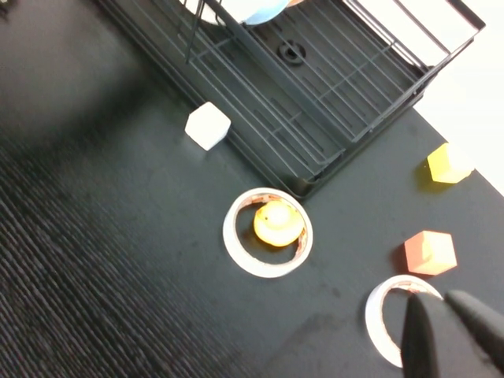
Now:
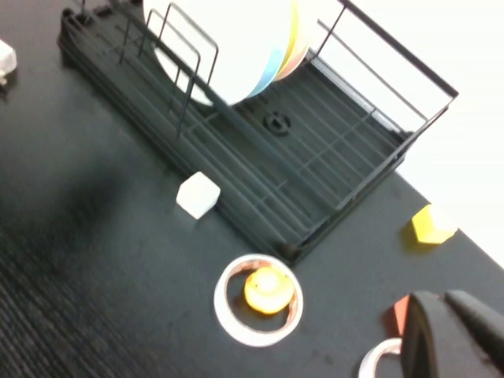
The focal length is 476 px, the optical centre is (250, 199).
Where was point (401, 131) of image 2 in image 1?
[421, 65]
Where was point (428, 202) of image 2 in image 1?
[445, 141]
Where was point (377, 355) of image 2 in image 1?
[385, 290]
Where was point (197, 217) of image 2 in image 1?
[206, 149]
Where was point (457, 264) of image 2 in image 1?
[471, 204]
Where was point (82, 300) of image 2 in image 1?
[90, 226]
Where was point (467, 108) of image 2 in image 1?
[493, 40]
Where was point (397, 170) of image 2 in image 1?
[414, 107]
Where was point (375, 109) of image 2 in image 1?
[395, 41]
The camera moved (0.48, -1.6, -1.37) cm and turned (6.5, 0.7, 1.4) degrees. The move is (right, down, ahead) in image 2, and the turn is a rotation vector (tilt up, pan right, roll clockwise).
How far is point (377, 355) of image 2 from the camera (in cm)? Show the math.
Same point in image 1: (385, 290)
Lens distortion: small
With the camera's turn undone = (385, 290) rotated by (-6.5, -0.7, -1.4) degrees = (385, 344)
Disparity in y = 344 - 355 = -11 px
Pixels from centre = 344 - 199 = 145 px
Depth = (focal length · move down - pixels from centre · move ahead) / disparity = (476 · (-1.6) - 145 · (-1.37)) / (-11) = (-761.6 - (-198.65)) / (-11) = -562.95 / (-11) = 51.2 cm
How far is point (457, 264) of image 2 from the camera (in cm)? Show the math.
Same point in image 1: (471, 204)
Lens distortion: small
With the camera's turn undone = (471, 204) rotated by (-6.5, -0.7, -1.4) degrees = (466, 253)
Disparity in y = 253 - 264 = -11 px
Pixels from centre = 253 - 199 = 54 px
Depth = (focal length · move down - pixels from centre · move ahead) / disparity = (476 · (-1.6) - 54 · (-1.37)) / (-11) = (-761.6 - (-73.98)) / (-11) = -687.62 / (-11) = 62.5 cm
